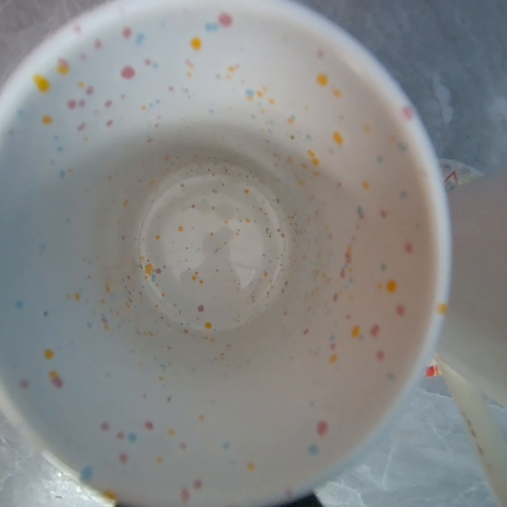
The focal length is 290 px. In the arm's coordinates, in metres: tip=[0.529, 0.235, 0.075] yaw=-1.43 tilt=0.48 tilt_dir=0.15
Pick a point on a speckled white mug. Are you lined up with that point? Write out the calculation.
Speckled white mug: at (203, 227)
Where the gripper would land: (220, 347)
Gap right in the picture ≈ -0.009 m
Gap up in the picture ≈ 0.060 m
Picture right, in the arm's axes = (cos(yaw), sin(yaw)) = (cos(-1.43), sin(-1.43)) = (0.140, -0.990)
Picture up, in the arm's axes = (-sin(yaw), cos(yaw)) = (0.990, 0.140)
Move = gap right * picture right + gap up * picture up = -0.009 * (0.140, -0.990) + 0.060 * (0.990, 0.140) = (0.058, 0.017) m
New position = tip + move = (0.529, 0.235) + (0.058, 0.017) = (0.587, 0.252) m
Distance to move = sqrt(0.058^2 + 0.017^2) = 0.060 m
Lined up (within 0.02 m)? 0.060 >= 0.02, so no
